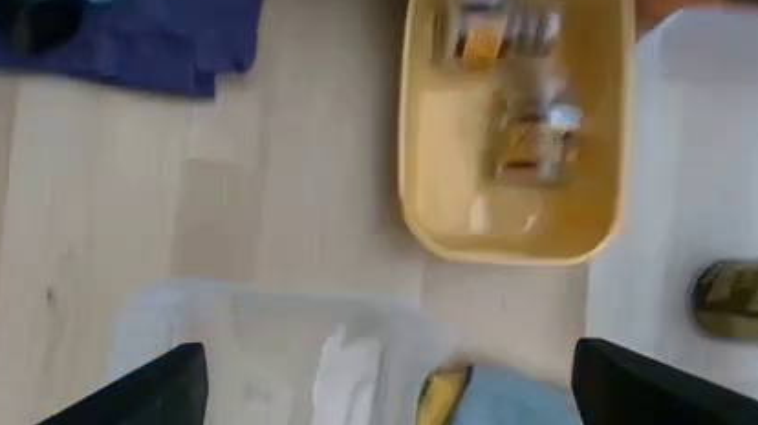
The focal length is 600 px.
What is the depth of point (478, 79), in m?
0.337
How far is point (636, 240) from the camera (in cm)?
34.4
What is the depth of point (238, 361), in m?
0.334
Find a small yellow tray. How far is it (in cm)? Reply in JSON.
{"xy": [480, 222], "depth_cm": 33.5}
